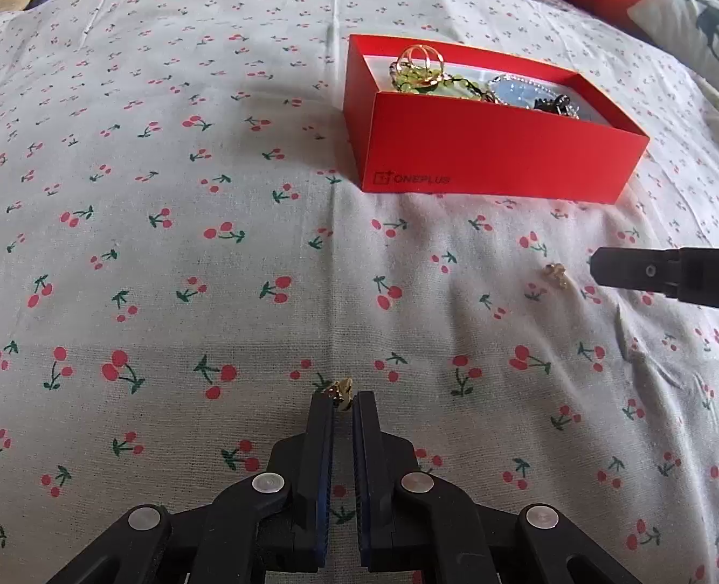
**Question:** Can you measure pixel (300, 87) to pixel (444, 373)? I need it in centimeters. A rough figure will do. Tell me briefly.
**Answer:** Somewhere around 22 centimeters.

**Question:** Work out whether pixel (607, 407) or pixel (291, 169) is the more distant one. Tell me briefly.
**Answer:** I'd go with pixel (291, 169).

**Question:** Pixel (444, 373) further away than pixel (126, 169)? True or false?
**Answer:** False

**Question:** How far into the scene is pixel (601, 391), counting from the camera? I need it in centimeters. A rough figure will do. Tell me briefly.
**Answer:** 14 centimeters from the camera.

